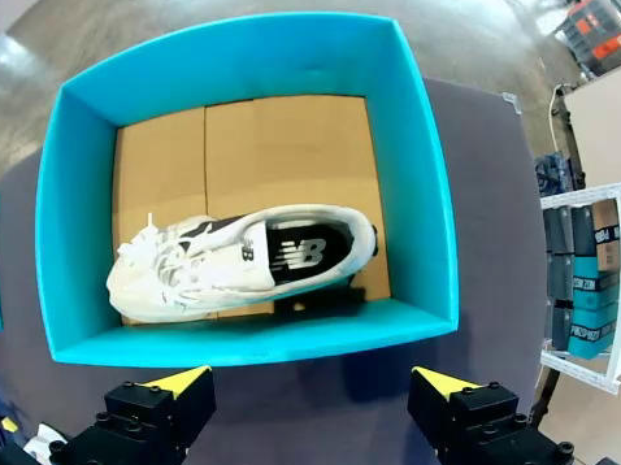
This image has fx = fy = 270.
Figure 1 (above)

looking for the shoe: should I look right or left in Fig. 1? left
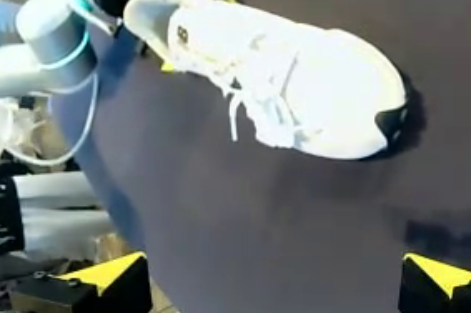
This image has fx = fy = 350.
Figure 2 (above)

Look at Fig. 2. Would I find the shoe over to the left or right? right
